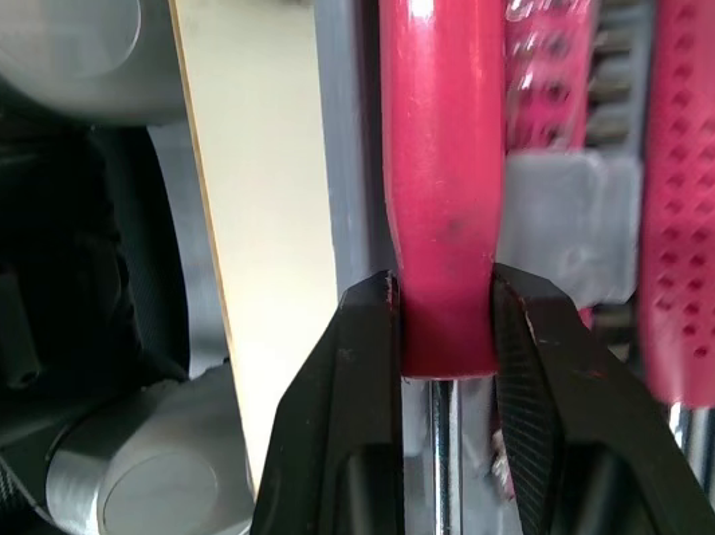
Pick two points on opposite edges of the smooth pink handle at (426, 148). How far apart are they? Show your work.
Actual span ≈ 1.9 cm
Opposite edges: (384, 148), (503, 148)
Apparent span = 503 - 384 = 119 px
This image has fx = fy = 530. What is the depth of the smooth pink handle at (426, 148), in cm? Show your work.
Distance from the camera = focal length · actual span / apparent span = 530 · 1.9 / 119 = 8.5 cm
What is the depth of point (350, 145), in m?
0.102
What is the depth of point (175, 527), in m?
0.277
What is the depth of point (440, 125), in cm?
8.1
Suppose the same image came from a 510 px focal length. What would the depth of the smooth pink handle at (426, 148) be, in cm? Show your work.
Distance from the camera = focal length · actual span / apparent span = 510 · 1.9 / 119 = 8.1 cm
